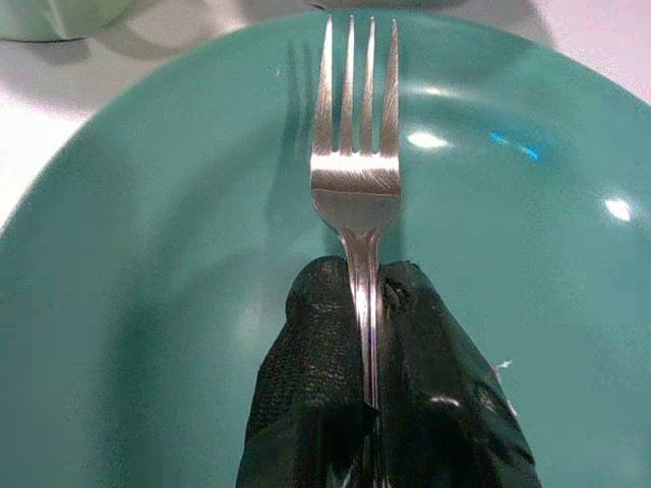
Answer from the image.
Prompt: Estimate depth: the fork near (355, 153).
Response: 4.4 inches

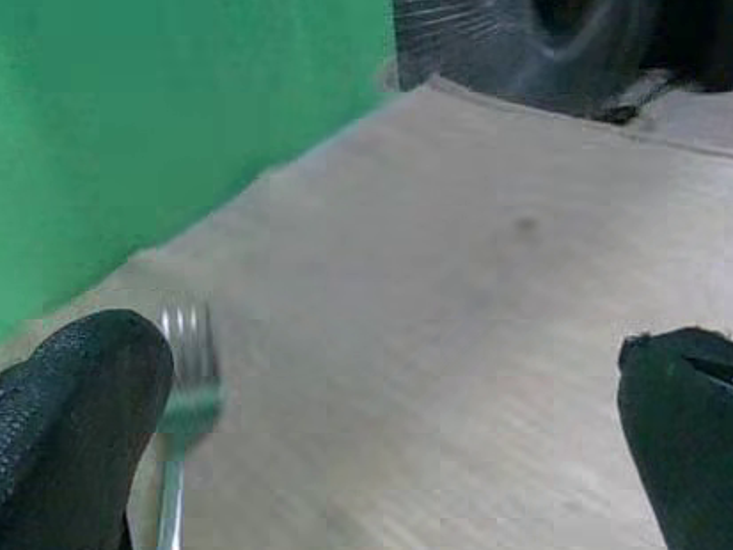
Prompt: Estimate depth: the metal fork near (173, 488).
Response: 10.4 inches

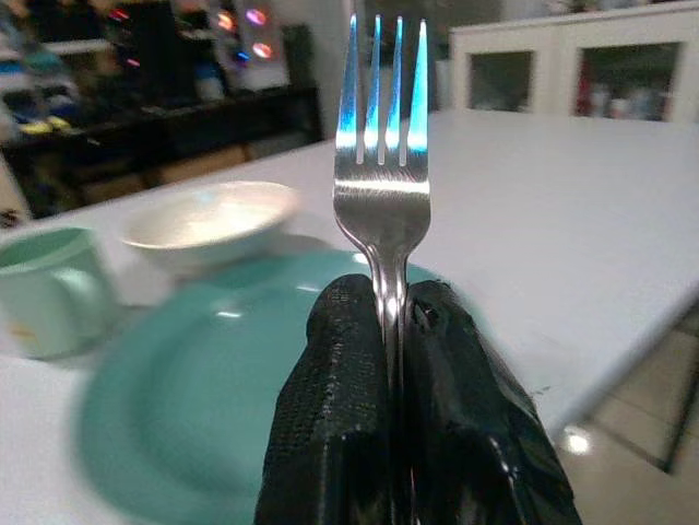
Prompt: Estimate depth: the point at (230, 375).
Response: 11.1 inches

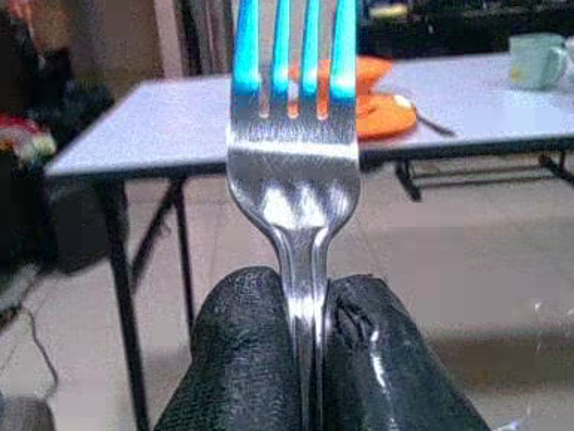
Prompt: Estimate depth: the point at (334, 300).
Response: 3.3 inches

